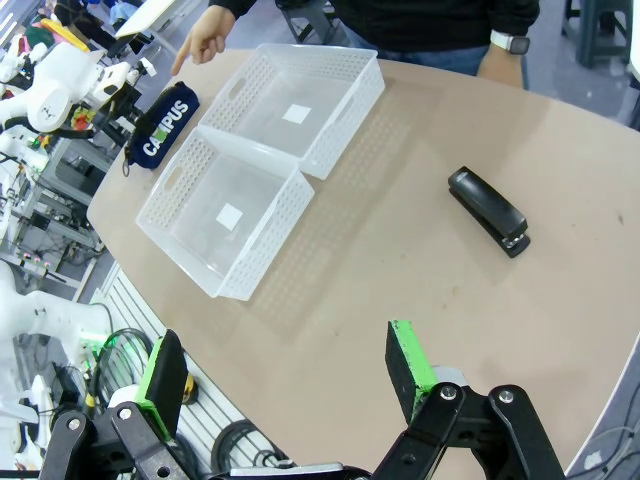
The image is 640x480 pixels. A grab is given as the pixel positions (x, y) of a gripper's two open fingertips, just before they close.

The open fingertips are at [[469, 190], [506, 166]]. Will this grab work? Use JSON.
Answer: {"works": false, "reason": "finger_hits_object"}

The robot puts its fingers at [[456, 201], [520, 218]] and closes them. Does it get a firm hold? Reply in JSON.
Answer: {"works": false, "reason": "finger_hits_object"}

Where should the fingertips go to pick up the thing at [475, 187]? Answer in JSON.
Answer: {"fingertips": [[464, 232], [509, 186]]}

